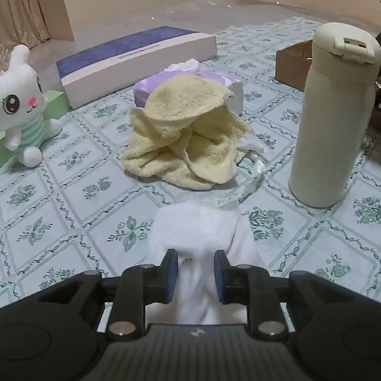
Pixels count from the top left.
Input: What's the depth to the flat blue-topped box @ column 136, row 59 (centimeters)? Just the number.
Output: 46.2
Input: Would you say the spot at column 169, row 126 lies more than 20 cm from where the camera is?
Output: yes
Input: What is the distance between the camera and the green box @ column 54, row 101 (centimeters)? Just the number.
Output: 42.0
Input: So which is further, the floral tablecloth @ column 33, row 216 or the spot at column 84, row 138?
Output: spot at column 84, row 138
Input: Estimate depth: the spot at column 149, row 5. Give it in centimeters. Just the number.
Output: 113.3
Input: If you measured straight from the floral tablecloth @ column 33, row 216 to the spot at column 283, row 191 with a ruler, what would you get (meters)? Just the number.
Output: 0.305
